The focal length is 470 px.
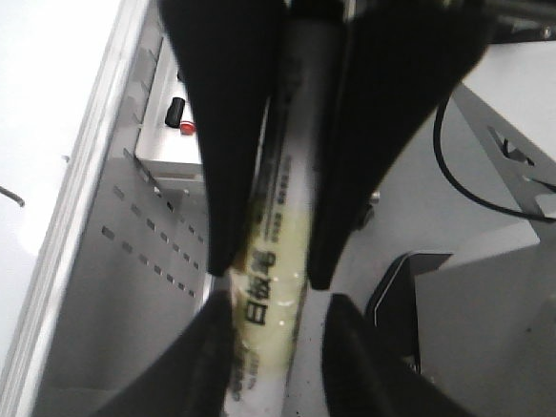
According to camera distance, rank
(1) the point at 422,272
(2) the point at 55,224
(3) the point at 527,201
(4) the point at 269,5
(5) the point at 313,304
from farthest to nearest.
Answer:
1. (5) the point at 313,304
2. (1) the point at 422,272
3. (3) the point at 527,201
4. (2) the point at 55,224
5. (4) the point at 269,5

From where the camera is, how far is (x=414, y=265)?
982 mm

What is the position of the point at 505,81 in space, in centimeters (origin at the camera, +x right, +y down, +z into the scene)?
(20.0, -11.1, 41.1)

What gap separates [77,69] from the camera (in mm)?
308

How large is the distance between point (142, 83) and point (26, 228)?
254 mm

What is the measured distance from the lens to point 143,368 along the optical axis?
1.627ft

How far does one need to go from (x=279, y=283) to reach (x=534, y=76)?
39.8 cm

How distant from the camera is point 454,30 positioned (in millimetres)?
82

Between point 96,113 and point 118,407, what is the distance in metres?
0.272

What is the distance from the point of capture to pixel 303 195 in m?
0.103

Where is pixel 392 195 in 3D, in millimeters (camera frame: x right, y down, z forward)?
(292, -34, 1198)

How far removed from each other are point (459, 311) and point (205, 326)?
0.691m

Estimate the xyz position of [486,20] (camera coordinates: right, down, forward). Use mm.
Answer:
(36, -33, 81)

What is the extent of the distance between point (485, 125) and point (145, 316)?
1.271 ft

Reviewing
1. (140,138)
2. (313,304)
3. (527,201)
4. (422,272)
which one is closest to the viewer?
(140,138)

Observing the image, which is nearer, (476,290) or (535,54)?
(535,54)

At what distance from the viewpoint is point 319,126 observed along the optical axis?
0.097 metres

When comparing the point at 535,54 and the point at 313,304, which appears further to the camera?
the point at 313,304

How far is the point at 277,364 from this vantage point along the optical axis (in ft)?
0.378

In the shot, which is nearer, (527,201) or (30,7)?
(30,7)

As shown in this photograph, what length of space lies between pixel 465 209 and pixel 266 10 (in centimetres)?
118.0

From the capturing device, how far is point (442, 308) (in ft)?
2.546

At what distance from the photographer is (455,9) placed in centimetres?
8.0
